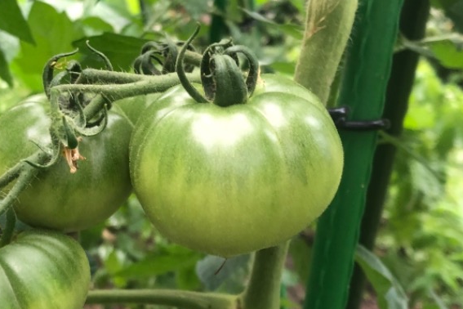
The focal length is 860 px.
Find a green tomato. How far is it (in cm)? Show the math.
Pixel: (236, 167)
Edge pixels: (133, 183), (342, 151)
Span in the image = sqrt((342 - 133)**2 + (183 - 151)**2) = 211 px
Real span ~ 6.6 cm
Depth = focal length * real span / span in the image = 860 * 6.6 / 211 = 26.9 cm
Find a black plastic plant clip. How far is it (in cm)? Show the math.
Pixel: (356, 123)
Edge pixels: (329, 114), (389, 127)
Span in the image = sqrt((389 - 329)**2 + (127 - 114)**2) = 61 px
Real span ~ 2.5 cm
Depth = focal length * real span / span in the image = 860 * 2.5 / 61 = 35.2 cm
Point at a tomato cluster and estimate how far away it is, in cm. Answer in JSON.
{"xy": [172, 185], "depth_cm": 26.9}
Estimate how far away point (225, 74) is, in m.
0.273
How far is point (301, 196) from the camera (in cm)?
27.0
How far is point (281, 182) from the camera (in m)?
0.266
